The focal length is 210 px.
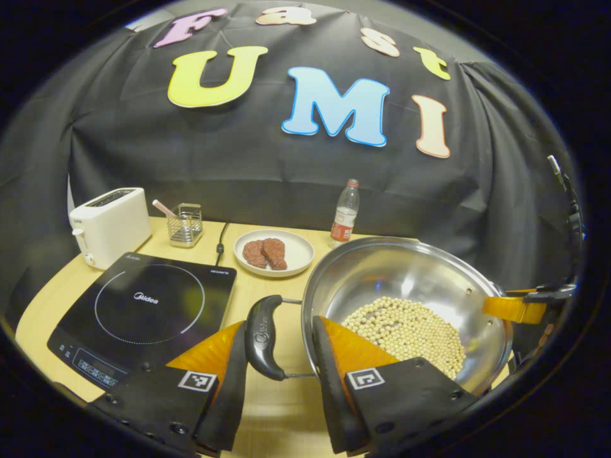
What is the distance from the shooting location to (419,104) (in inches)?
23.87

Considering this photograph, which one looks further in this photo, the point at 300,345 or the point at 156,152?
the point at 156,152

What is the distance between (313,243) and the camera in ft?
2.118

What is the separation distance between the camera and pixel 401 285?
27.5 centimetres

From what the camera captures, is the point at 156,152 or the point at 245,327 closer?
the point at 245,327

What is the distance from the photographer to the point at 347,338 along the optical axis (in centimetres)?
11.2

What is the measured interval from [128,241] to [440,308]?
713 millimetres

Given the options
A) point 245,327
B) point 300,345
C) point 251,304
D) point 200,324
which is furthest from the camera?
point 251,304

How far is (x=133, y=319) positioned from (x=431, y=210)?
3.377ft

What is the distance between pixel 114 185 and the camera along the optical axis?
51.7cm

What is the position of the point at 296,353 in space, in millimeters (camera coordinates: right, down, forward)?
(-7, 232, 275)

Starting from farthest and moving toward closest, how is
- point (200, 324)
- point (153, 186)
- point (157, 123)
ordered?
point (153, 186), point (157, 123), point (200, 324)

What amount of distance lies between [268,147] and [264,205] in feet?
0.747

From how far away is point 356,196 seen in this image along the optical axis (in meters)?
0.580

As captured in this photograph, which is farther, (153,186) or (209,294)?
(153,186)

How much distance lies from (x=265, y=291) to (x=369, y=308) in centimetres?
25.3

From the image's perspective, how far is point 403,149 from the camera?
66.4 centimetres

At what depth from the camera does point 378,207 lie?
0.737 m

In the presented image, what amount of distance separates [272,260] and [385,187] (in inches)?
20.24

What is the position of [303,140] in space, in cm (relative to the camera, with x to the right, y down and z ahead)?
(0.1, -33.2, 61.9)

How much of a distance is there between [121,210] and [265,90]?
606 millimetres

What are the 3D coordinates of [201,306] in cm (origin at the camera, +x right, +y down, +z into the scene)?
(-16.5, 14.4, 27.7)

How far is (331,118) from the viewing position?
0.600 metres
